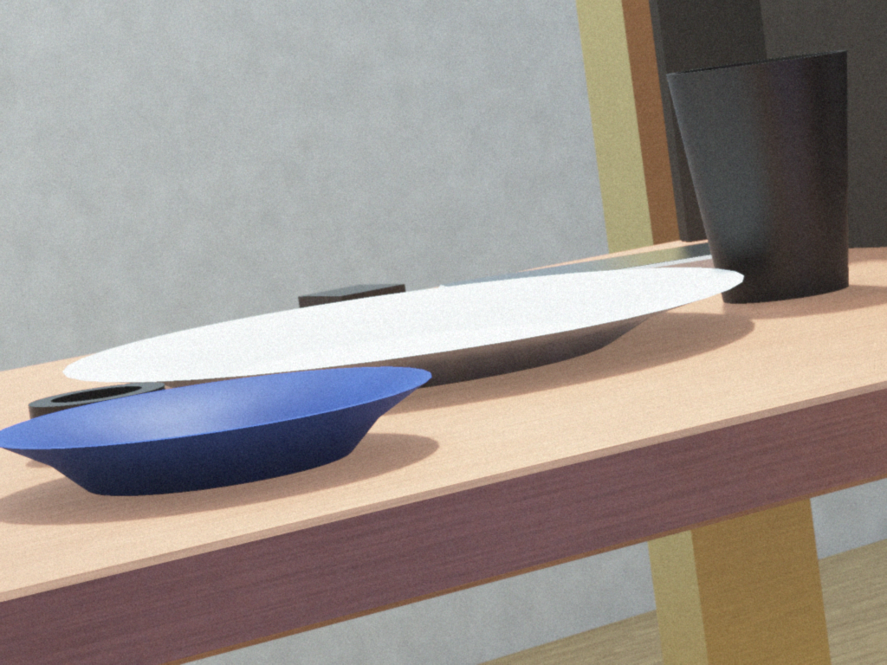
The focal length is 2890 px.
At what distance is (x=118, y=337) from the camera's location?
4583mm

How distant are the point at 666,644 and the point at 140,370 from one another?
1.539 metres

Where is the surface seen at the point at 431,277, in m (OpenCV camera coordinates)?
(-0.020, -0.094, 4.967)

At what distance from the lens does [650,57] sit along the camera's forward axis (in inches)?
99.66

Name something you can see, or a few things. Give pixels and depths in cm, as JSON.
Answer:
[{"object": "cup", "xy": [771, 171], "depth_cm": 116.9}]

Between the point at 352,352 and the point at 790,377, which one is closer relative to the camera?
the point at 790,377

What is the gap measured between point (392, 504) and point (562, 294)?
421 millimetres

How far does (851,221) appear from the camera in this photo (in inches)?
54.05

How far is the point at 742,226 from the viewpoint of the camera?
46.42 inches

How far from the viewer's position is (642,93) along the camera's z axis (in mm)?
2526

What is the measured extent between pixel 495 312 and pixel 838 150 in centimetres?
15.8

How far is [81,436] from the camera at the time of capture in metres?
0.937

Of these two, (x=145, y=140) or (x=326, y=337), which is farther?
(x=145, y=140)

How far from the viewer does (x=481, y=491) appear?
0.814m

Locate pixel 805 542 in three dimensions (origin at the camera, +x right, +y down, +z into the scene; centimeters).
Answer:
(32.9, 19.1, 263.2)

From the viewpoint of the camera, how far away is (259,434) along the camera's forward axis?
0.846 meters

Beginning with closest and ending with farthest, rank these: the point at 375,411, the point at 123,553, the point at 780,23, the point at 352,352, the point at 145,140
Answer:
the point at 123,553 → the point at 375,411 → the point at 352,352 → the point at 780,23 → the point at 145,140

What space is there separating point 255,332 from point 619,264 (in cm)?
22.2
